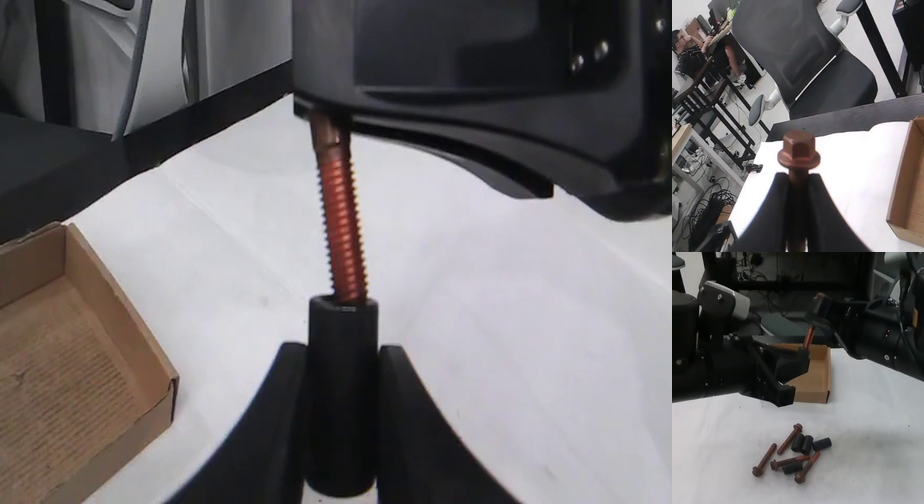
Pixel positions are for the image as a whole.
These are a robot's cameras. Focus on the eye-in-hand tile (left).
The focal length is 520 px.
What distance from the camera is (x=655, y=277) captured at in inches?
18.33

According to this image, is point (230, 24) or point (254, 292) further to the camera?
point (230, 24)

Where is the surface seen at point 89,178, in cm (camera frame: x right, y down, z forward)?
(-19.8, -4.0, 41.7)

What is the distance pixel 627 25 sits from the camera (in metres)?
0.092

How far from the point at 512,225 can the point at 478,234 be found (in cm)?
4.1

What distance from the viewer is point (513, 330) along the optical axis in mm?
392

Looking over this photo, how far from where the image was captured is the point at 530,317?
40.5 centimetres

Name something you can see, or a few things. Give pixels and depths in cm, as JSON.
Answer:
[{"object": "sleeve", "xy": [343, 416], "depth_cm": 10.6}]

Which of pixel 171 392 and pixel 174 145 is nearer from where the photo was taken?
pixel 171 392

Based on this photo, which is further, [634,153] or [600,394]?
[600,394]

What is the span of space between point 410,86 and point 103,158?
398 mm

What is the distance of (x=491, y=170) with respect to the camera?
0.110 m

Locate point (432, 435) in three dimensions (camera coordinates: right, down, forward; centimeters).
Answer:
(1.6, 3.3, 8.5)

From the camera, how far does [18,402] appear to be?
286mm

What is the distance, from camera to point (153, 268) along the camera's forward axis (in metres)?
0.368

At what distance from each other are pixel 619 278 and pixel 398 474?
0.440 metres

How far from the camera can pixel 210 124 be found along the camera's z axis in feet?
1.634

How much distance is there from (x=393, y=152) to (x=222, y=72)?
0.272m
